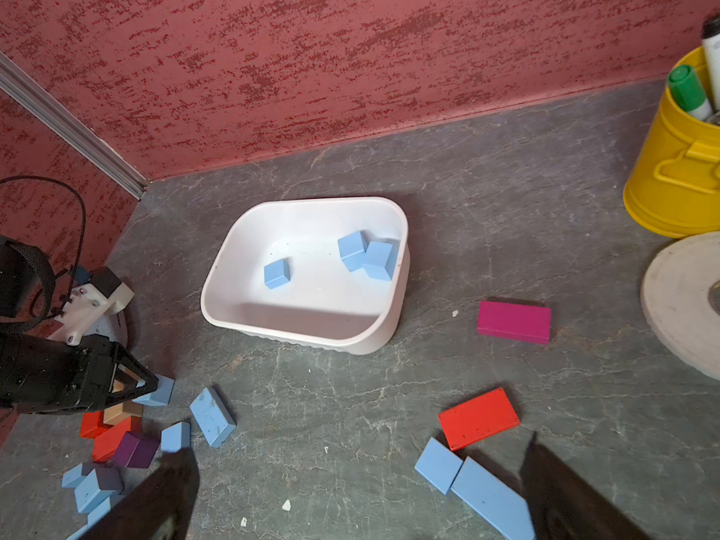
**Question:** Distance of the brick near (x=478, y=487) relative to the tape roll near (x=709, y=338)?
(A) 206 millimeters (B) 300 millimeters
**Answer:** A

**Question:** Measure longest side of the red block near (x=481, y=417).
(A) 88 millimeters (B) 59 millimeters
**Answer:** B

**Question:** How far away from the viewer does the tape roll near (x=709, y=338) sit?
(A) 552 millimeters (B) 1198 millimeters (C) 254 millimeters (D) 2601 millimeters
**Answer:** C

